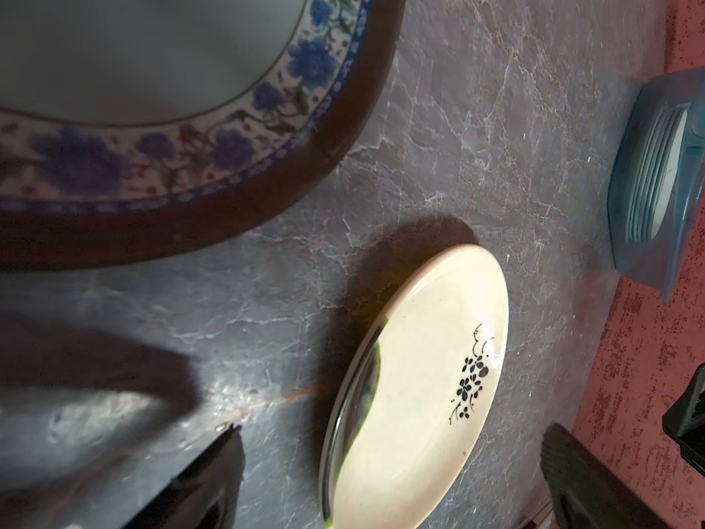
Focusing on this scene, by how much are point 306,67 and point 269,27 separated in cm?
1.3

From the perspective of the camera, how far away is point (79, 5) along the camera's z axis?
2.87 inches

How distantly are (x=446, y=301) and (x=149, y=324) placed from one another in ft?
0.438

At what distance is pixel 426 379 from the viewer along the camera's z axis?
193mm

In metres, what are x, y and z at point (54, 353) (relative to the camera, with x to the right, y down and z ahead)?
(-0.066, 0.019, 0.085)

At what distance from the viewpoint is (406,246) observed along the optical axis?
0.158 metres

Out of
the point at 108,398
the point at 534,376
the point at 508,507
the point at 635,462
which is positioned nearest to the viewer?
the point at 108,398

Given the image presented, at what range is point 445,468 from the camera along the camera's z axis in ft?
0.693

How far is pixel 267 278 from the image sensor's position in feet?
0.376

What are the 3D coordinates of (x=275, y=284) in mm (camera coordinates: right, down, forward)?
(-25, 6, 117)

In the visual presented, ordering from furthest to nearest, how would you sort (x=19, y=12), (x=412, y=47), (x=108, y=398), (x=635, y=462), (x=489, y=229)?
(x=635, y=462) > (x=489, y=229) > (x=412, y=47) > (x=108, y=398) > (x=19, y=12)

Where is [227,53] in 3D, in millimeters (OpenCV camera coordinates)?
(-32, -51, 90)

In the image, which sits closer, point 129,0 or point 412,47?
point 129,0

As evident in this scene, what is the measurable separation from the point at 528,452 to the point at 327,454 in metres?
0.417

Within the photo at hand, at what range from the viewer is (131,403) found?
0.321 feet

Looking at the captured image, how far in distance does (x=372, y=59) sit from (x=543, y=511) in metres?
0.777

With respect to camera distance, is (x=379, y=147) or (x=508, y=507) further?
(x=508, y=507)

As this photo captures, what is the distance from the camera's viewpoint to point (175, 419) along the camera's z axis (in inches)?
4.20

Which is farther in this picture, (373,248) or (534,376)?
(534,376)

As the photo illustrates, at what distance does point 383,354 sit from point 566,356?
0.424 meters

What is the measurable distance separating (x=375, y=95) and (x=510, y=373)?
0.282 m

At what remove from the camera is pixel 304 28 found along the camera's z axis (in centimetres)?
9.7

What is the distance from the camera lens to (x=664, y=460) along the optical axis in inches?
22.55
